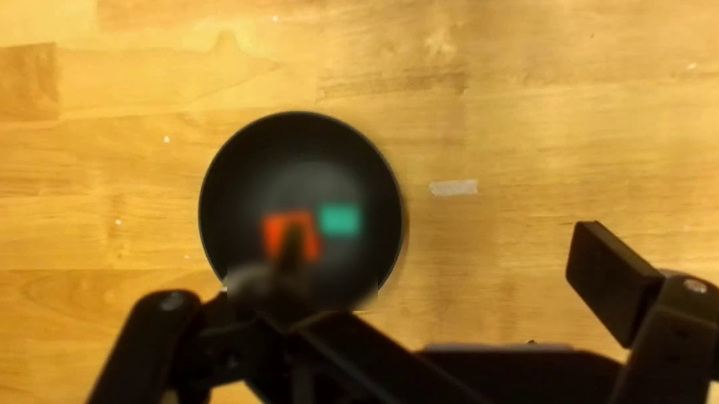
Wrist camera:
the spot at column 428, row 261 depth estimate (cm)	43.3
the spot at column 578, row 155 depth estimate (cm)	40.5
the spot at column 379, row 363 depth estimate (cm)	8.3
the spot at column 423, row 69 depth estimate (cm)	41.9
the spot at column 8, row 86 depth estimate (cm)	49.3
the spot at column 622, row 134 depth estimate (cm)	39.8
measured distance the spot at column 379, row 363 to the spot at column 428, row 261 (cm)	35.6
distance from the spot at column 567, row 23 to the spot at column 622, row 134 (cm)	10.1
